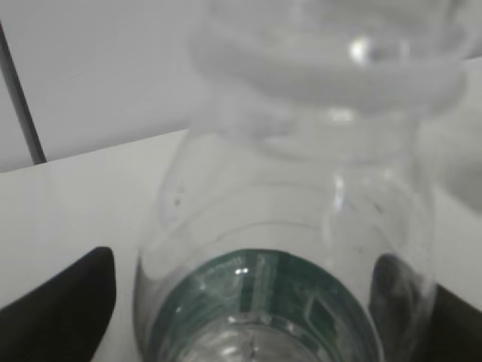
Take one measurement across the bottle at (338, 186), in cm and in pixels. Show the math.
Physical span ~ 18.5 cm
Edges: (173, 163), (430, 199)
Span in the image = sqrt((430 - 173)**2 + (199 - 163)**2) = 260 px
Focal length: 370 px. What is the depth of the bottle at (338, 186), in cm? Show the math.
Depth = focal length * physical span / span in the image = 370 * 18.5 / 260 = 26.3 cm
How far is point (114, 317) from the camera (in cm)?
17.9
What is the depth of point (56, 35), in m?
0.239
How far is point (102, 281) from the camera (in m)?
0.107
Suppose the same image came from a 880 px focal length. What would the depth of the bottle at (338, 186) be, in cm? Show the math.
Depth = focal length * physical span / span in the image = 880 * 18.5 / 260 = 62.6 cm
